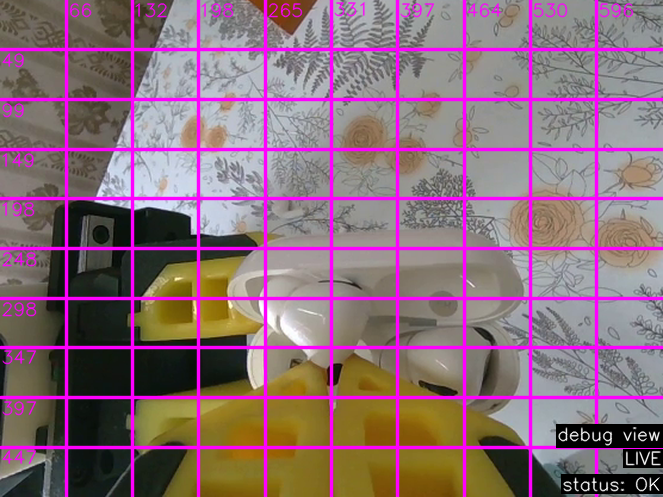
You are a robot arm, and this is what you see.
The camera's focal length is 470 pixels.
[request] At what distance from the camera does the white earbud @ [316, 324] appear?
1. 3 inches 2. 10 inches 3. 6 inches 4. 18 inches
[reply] 1.
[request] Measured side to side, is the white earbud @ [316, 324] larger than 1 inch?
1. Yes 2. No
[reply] 2.
